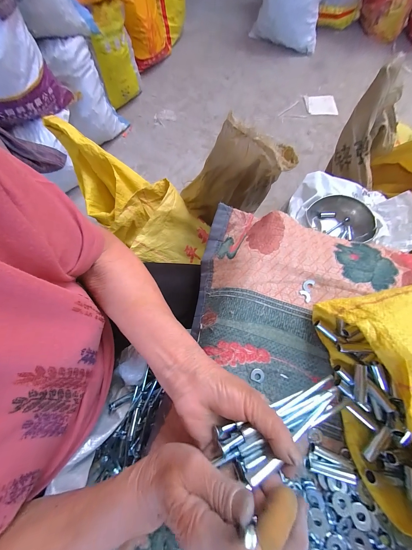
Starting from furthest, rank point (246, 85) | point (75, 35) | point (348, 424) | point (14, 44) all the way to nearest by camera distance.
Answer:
1. point (246, 85)
2. point (75, 35)
3. point (14, 44)
4. point (348, 424)

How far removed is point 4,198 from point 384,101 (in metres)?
0.867

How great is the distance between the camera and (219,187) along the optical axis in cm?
56.9

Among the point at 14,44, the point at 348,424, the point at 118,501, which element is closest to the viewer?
the point at 118,501

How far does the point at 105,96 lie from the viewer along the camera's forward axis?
86.4 cm

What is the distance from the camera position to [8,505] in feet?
0.624

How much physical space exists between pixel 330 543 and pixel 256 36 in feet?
6.057

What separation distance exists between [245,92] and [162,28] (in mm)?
499

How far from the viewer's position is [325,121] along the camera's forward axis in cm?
110.2

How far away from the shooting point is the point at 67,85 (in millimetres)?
723

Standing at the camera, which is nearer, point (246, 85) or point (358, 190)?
point (358, 190)

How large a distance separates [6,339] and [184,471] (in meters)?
0.175

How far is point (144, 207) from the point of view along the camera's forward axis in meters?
0.664

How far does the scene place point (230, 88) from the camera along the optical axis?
113.6cm

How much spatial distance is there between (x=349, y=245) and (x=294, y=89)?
3.970ft

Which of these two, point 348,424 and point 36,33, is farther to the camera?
point 36,33

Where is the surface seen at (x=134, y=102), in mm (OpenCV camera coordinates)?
(-364, -875, 1037)

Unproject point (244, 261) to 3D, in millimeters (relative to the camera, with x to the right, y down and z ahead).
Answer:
(57, -22, 327)

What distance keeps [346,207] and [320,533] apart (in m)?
0.568

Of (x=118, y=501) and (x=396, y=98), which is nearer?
(x=118, y=501)

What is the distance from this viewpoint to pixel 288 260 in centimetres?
32.1

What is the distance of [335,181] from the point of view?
0.594m

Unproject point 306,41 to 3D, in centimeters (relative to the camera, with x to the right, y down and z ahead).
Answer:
(55.1, -129.0, 115.9)
